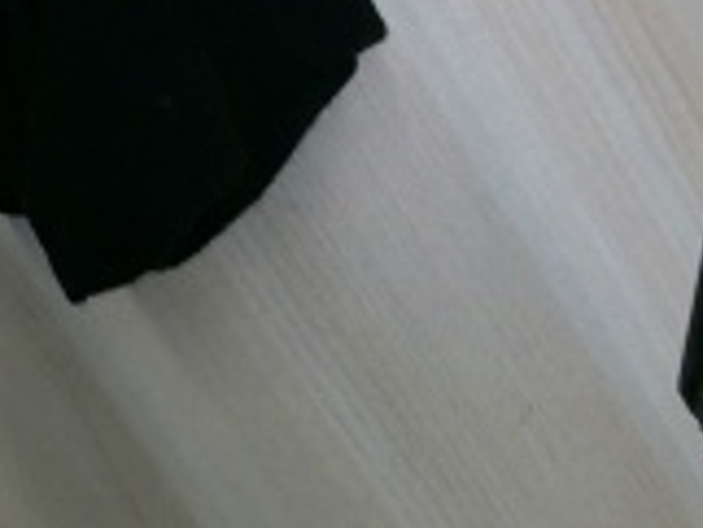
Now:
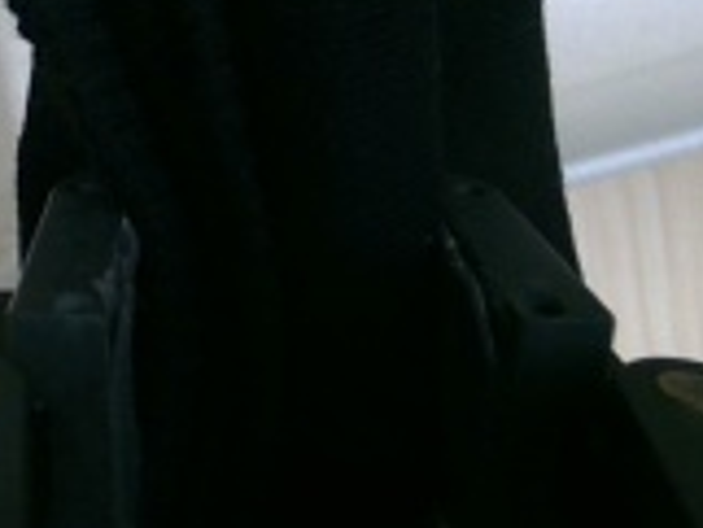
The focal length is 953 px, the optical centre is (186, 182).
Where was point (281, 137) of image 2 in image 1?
moved
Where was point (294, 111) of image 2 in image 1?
moved
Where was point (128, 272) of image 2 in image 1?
on the gripper
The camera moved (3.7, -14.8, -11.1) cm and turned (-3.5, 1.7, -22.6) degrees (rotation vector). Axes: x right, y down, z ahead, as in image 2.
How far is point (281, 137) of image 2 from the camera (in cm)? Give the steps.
In image 1: it moved, so can't triangulate
Depth: about 8.8 cm
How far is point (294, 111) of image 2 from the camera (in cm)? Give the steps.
In image 1: it moved, so can't triangulate
Depth: about 8.7 cm
